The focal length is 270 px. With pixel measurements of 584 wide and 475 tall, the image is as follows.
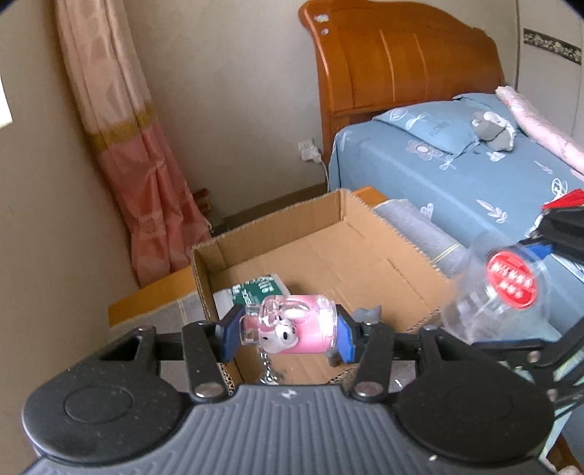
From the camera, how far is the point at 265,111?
1.097m

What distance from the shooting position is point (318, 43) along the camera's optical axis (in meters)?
0.867

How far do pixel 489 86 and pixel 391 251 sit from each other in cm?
197.7

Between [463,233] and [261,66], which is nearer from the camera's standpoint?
[463,233]

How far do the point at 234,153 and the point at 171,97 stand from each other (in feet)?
1.277

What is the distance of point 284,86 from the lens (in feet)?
3.450

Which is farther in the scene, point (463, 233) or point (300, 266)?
point (463, 233)

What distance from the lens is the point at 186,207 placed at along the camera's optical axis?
3.073 feet

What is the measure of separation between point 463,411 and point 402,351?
49 mm

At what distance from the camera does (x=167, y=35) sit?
0.715 metres

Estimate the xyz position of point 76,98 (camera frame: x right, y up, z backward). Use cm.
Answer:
(-57.7, 40.1, -48.7)

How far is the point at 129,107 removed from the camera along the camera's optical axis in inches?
22.67

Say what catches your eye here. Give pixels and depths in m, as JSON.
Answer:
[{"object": "pink curtain", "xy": [139, 164], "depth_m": 0.702}, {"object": "pink keychain bottle", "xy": [292, 329], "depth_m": 0.128}, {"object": "wooden headboard", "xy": [394, 59], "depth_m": 0.997}, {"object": "blue bed", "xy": [456, 175], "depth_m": 0.743}, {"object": "open cardboard box", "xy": [343, 219], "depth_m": 0.451}]

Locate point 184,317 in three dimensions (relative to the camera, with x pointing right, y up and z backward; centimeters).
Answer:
(-14.8, -10.2, -35.6)

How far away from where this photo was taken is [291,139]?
1238 millimetres

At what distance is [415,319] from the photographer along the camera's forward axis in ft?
0.979

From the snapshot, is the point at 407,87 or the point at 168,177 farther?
the point at 407,87
